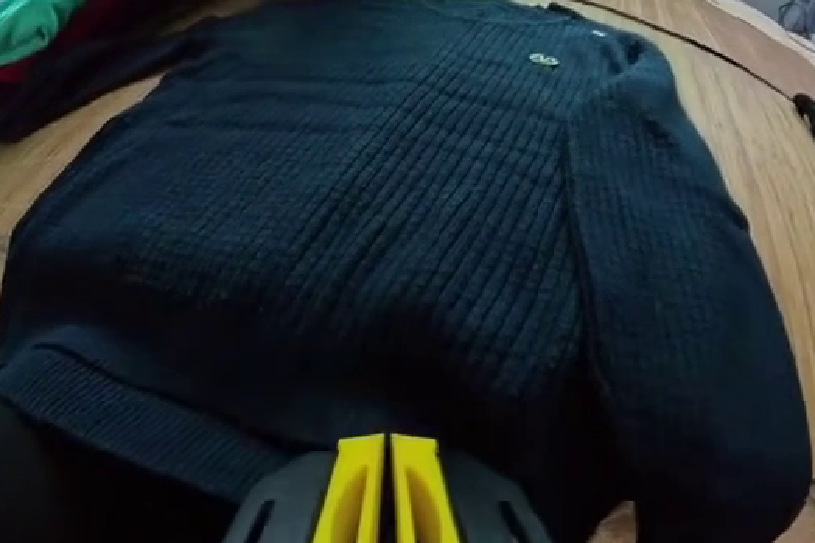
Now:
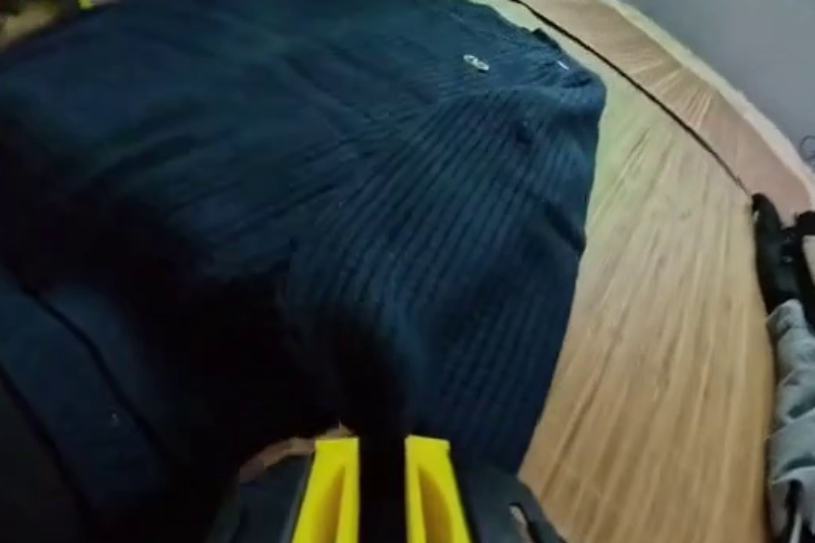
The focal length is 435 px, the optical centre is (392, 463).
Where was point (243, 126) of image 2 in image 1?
[434, 191]
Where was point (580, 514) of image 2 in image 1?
out of view
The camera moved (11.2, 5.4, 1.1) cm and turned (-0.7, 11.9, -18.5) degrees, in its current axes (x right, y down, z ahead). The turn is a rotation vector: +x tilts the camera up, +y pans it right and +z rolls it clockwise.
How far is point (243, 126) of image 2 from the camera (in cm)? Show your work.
Match in image 1: (434, 191)
Lens distortion: too large to triangulate
Depth by eye: about 19.9 cm
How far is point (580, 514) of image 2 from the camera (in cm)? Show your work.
Match in image 1: out of view, so can't triangulate
Depth by eye: about 19.8 cm
